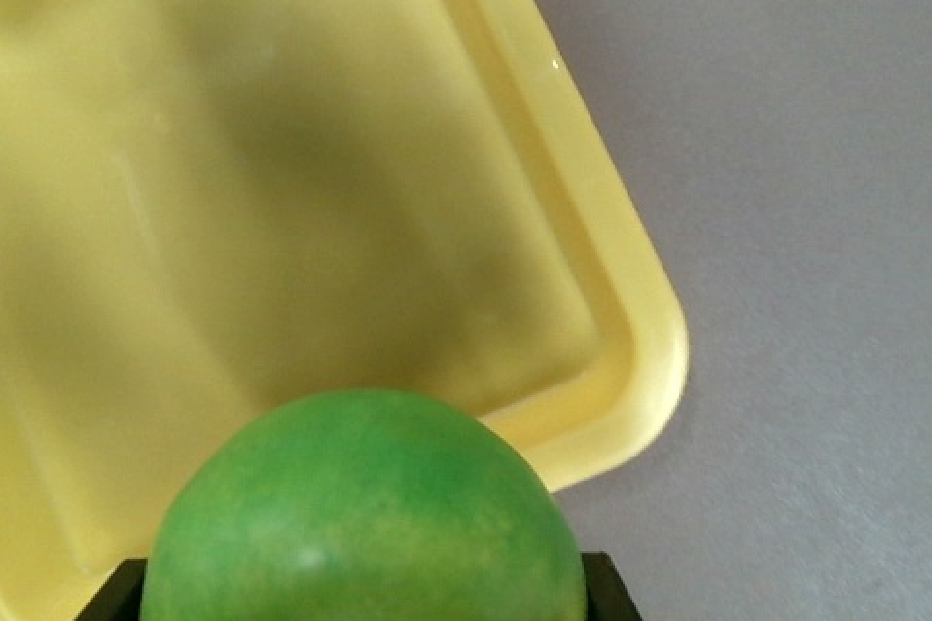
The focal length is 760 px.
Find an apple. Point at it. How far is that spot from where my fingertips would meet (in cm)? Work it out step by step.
Where the fingertips would meet: at (367, 575), depth ≈ 16.4 cm
Apple: at (366, 588), depth ≈ 11.0 cm
Forward = object depth − fingertip depth = 11.0 − 16.4 = -5.4 cm
Right of the fingertips ≈ 0.3 cm
Down from the fingertips ≈ -1.8 cm
Distance = √(forward² + right² + down²) = √((-5.4)² + 0.3² + (-1.8)²) = 5.7 cm
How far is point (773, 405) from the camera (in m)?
0.227
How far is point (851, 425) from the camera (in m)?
0.223
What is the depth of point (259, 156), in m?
0.264
